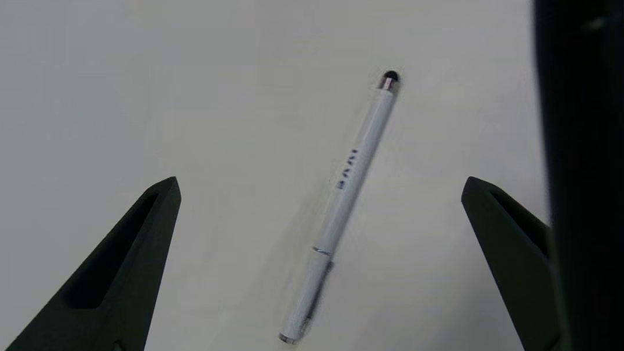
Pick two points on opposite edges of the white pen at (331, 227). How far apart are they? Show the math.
Real span ~ 14.5 cm
Edge pixels: (288, 343), (391, 70)
Span in pixels = sqrt((391 - 288)**2 + (343 - 70)**2) = 292 px
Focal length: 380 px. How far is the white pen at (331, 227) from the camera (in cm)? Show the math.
Distance = focal length * real span / span in pixels = 380 * 14.5 / 292 = 18.9 cm
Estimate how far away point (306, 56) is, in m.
0.205
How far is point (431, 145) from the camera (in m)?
0.176
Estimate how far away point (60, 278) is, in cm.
25.4
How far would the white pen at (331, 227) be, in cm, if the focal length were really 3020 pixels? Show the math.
Distance = focal length * real span / span in pixels = 3020 * 14.5 / 292 = 150.0 cm
